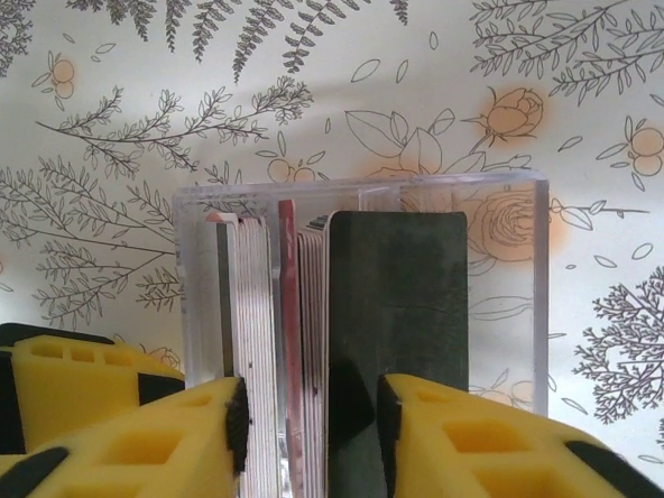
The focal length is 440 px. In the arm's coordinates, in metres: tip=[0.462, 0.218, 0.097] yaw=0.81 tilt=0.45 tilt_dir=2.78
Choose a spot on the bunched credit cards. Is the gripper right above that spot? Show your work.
Bunched credit cards: at (266, 330)
Going straight down, the gripper lands at: (322, 376)
Error right in the image ≈ -0.016 m
Error up in the image ≈ 0.008 m
Image right, in the arm's axes = (cos(yaw), sin(yaw)) = (cos(0.81), sin(0.81)) = (0.689, 0.724)
Image up, in the arm's axes = (-sin(yaw), cos(yaw)) = (-0.724, 0.689)
Move = error right × image right + error up × image up = -0.016 × (0.689, 0.724) + 0.008 × (-0.724, 0.689) = (-0.017, -0.006) m
Goal = tip + move = (0.462, 0.218) + (-0.017, -0.006) = (0.445, 0.212) m
Distance to move = √((-0.017)² + (-0.006)²) = 0.018 m
Lined up (within 0.02 m)? 0.018 < 0.02, so yes
